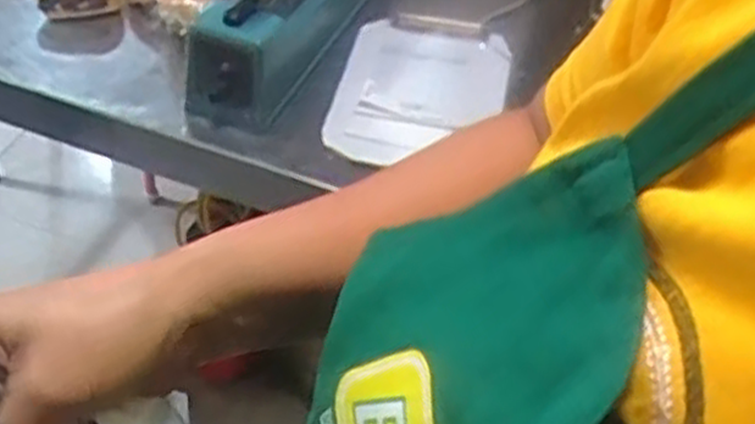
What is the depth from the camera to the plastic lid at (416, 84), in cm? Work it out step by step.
Edges: (334, 94), (507, 92)
True span parallel to the image plane ≈ 16.3 cm
Span in the image = √((507 − 334)² + (94 − 92)²) = 173 px
Focal length ≈ 870 px
Distance = focal length × true span ÷ span in the image = 870 × 16.3 ÷ 173 = 82.0 cm
